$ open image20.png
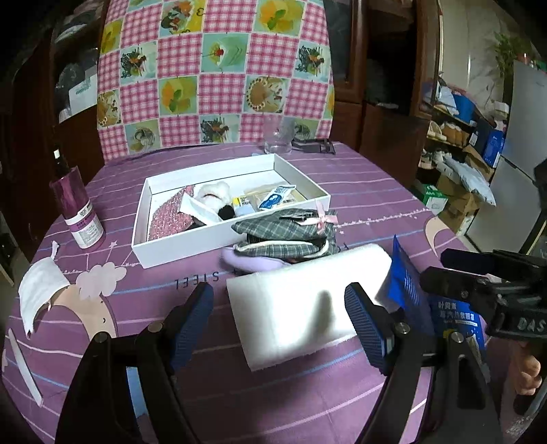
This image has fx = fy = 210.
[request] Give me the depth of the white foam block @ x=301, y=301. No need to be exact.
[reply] approx. 139 mm
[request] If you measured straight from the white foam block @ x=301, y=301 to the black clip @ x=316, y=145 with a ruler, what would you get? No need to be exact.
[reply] approx. 494 mm
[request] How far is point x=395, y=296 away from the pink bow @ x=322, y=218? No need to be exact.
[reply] approx. 91 mm
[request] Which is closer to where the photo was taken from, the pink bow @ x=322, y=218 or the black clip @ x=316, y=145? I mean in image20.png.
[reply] the pink bow
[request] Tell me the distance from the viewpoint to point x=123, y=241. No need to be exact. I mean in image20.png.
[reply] approx. 256 mm
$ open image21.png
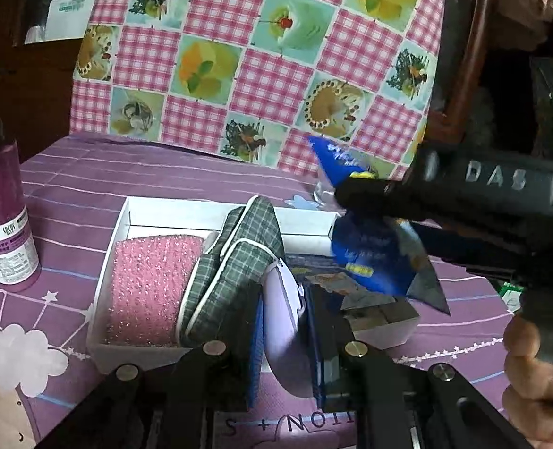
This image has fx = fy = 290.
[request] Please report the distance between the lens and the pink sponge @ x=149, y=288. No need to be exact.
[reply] approx. 210 mm
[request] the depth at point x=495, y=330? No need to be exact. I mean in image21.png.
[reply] approx. 282 mm
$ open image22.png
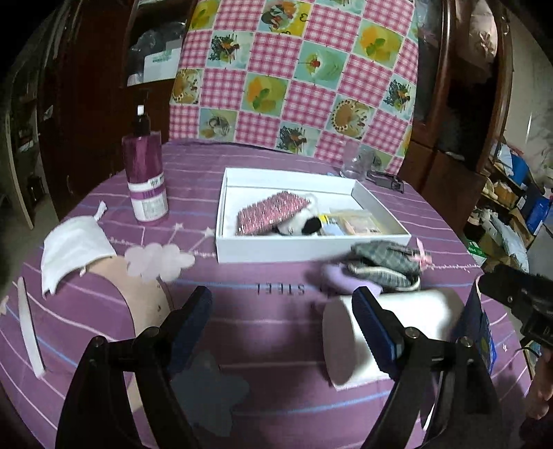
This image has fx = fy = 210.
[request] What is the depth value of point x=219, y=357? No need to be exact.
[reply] approx. 149 mm
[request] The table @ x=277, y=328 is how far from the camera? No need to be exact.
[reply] approx. 182 mm
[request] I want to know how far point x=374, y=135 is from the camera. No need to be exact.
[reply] approx. 542 mm
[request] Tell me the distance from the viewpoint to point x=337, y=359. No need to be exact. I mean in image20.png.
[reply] approx. 153 mm
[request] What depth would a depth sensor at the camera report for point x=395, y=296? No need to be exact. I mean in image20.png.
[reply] approx. 136 mm
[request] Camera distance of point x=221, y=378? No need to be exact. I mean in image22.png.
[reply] approx. 135 mm
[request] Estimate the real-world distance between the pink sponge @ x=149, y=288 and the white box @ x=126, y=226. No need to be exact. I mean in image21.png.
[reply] approx. 108 mm
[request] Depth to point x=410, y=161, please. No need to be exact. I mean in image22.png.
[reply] approx. 607 mm
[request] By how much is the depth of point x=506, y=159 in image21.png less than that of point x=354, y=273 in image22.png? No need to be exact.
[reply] 96 mm
